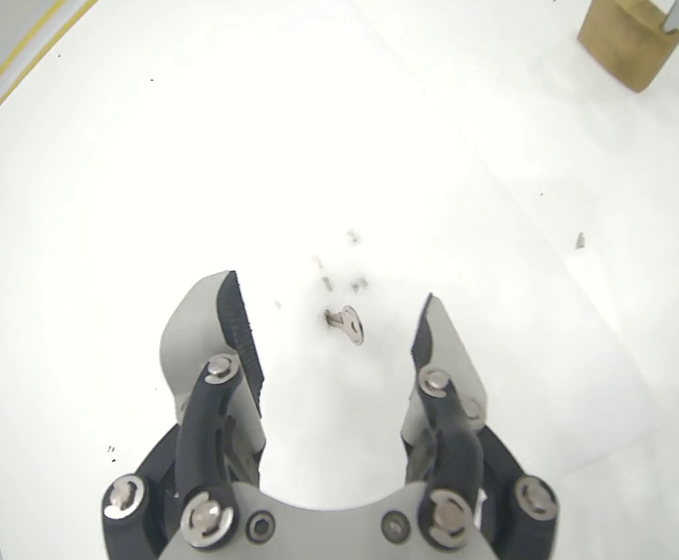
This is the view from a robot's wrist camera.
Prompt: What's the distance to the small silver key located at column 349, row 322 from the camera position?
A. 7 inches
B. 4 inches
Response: A

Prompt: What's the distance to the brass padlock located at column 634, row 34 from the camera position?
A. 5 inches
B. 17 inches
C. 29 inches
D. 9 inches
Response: A

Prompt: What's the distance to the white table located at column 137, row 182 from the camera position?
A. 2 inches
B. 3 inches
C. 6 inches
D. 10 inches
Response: D

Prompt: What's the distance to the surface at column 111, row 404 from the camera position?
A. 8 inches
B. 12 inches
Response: A

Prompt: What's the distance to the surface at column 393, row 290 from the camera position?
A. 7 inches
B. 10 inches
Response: A

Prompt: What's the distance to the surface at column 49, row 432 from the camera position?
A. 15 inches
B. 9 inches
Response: B

